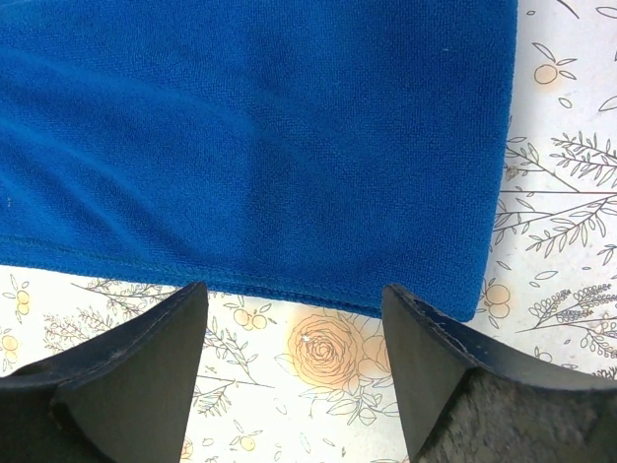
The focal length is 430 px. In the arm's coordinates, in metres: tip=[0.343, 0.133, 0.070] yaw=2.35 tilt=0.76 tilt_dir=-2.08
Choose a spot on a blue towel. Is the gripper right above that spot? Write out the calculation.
Blue towel: pixel (246, 147)
Spot straight below the gripper: (324, 260)
Gap right in the image ~ -0.039 m
Gap up in the image ~ 0.053 m
Image right, in the arm's axes = (cos(yaw), sin(yaw)) = (cos(2.35), sin(2.35)) = (-0.703, 0.711)
Image up, in the arm's axes = (-sin(yaw), cos(yaw)) = (-0.711, -0.703)
Move = gap right * image right + gap up * image up = -0.039 * (-0.703, 0.711) + 0.053 * (-0.711, -0.703) = (-0.010, -0.065) m
Target = tip + move = (0.343, 0.133) + (-0.010, -0.065) = (0.333, 0.068) m
Distance to move = sqrt((-0.010)**2 + (-0.065)**2) = 0.066 m
Lined up (within 0.02 m)? 0.066 >= 0.02, so no
